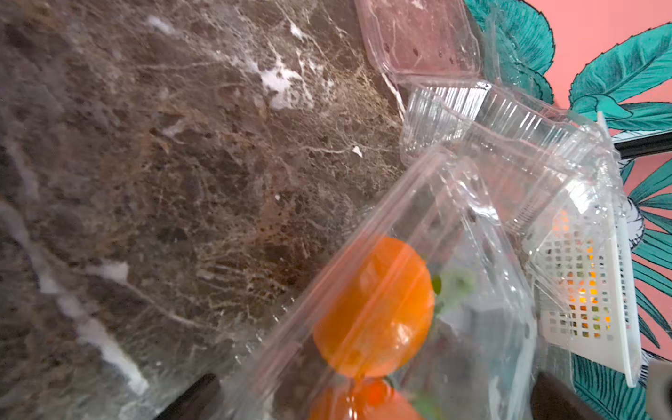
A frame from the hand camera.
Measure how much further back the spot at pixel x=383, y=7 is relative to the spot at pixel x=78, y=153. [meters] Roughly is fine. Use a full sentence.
The range offset of the spot at pixel x=383, y=7 beyond the spot at pixel x=78, y=153 is 0.13 meters.

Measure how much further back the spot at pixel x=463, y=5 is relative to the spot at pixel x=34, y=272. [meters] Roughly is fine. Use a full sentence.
The range offset of the spot at pixel x=463, y=5 beyond the spot at pixel x=34, y=272 is 0.26 meters.

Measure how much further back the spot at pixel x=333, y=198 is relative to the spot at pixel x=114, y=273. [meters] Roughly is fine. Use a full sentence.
The range offset of the spot at pixel x=333, y=198 beyond the spot at pixel x=114, y=273 is 0.07 meters.

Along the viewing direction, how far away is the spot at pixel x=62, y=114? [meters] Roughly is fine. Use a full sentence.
The distance from the camera to the spot at pixel x=62, y=114 is 0.12 meters.

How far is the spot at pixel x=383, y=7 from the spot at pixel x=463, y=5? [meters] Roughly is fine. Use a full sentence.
The Euclidean distance from the spot at pixel x=383, y=7 to the spot at pixel x=463, y=5 measures 0.18 meters.

